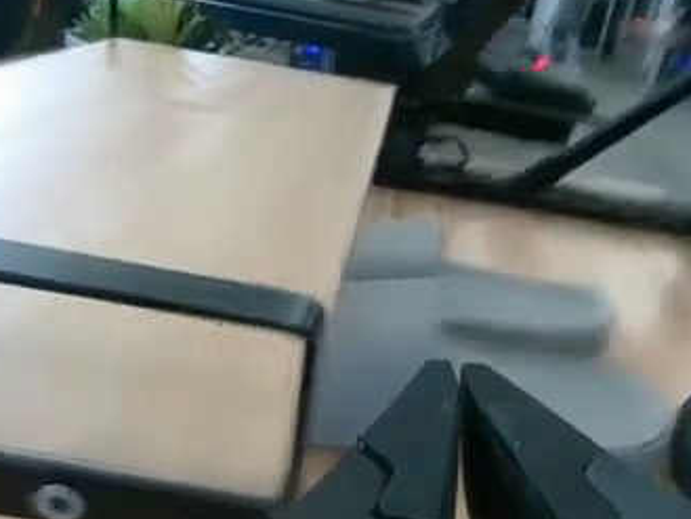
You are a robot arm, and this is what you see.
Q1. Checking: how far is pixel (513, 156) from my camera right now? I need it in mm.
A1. 736 mm.

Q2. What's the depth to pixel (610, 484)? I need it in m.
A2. 0.063 m.

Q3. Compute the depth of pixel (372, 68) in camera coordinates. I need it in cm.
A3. 96.3 cm.

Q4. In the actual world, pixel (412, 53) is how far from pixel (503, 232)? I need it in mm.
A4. 227 mm.

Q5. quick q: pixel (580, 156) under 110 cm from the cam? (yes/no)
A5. Yes.

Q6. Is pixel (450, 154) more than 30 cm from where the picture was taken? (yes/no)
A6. Yes.

